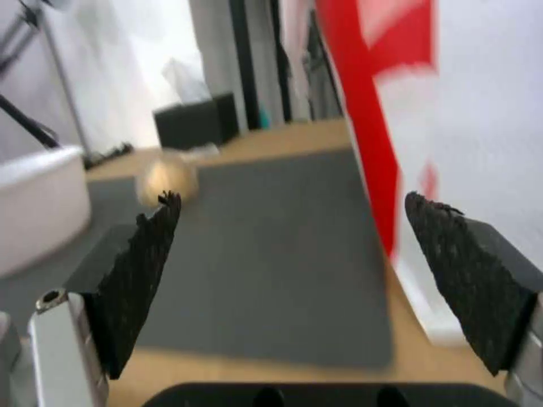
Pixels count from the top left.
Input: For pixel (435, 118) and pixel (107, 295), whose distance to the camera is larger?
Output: pixel (435, 118)
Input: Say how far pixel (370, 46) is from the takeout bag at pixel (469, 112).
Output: ~6.8 centimetres
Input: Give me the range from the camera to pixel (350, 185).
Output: ~41.6 centimetres
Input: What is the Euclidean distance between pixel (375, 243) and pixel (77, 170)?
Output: ~45.5 centimetres
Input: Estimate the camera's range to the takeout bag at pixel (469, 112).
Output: ~16.4 centimetres
